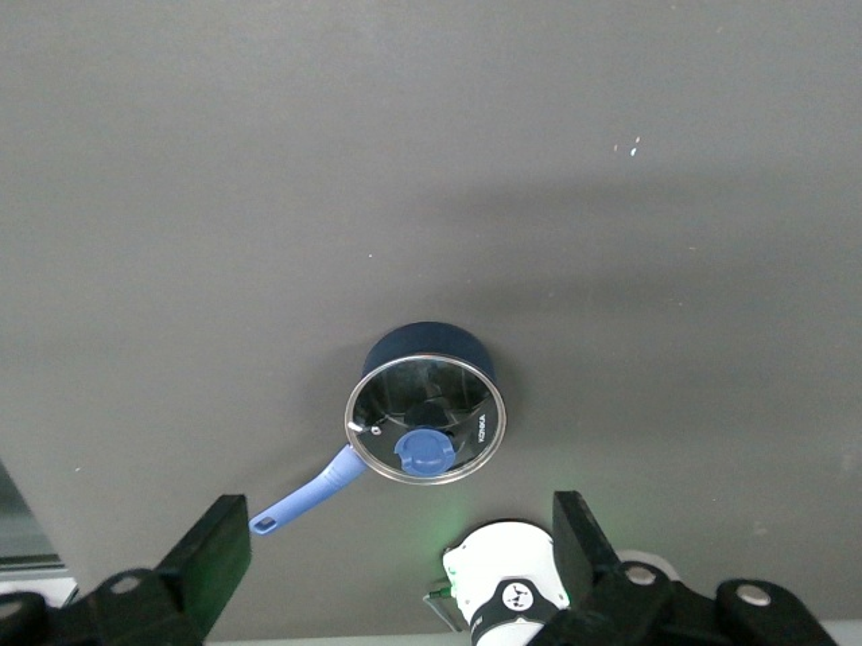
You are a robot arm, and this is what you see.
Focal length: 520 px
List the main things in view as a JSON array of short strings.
["saucepan with glass lid", "grey surface", "black gripper fingers", "white device with a black band and round logo"]

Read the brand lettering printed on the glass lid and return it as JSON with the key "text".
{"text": "KONKA"}

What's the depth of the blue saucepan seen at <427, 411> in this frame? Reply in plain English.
Approximately 55.2 centimeters.

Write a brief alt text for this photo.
Lidded blue saucepan on a grey surface, seen above black gripper fingers

